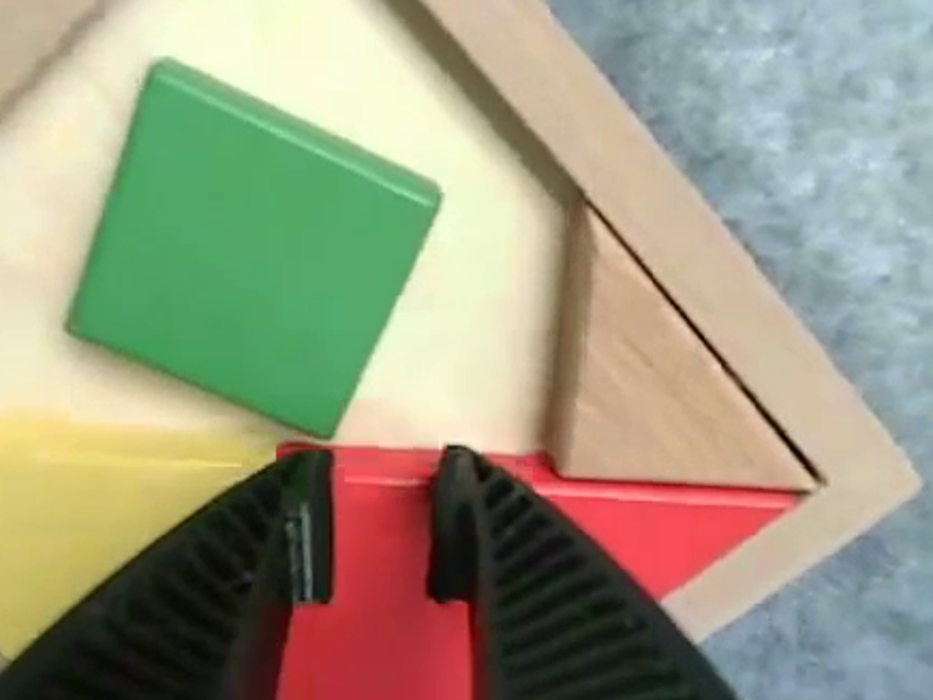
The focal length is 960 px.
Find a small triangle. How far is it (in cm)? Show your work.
Location: (647, 407)
Endpoints: (556, 462), (702, 343)
Size in pixels = √((702 - 556)² + (462 - 343)²) = 188 px
True size ≈ 2.3 cm
Depth = focal length × true size / size in pixels = 960 × 2.3 / 188 = 11.7 cm
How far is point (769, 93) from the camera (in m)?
0.12
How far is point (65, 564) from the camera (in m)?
0.13
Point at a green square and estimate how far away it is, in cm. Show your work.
Location: (257, 242)
Endpoints: (112, 192), (391, 309)
Size in pixels = √((391 - 112)² + (309 - 192)²) = 303 px
True size ≈ 3.5 cm
Depth = focal length × true size / size in pixels = 960 × 3.5 / 303 = 11.1 cm
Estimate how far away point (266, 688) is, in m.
0.10
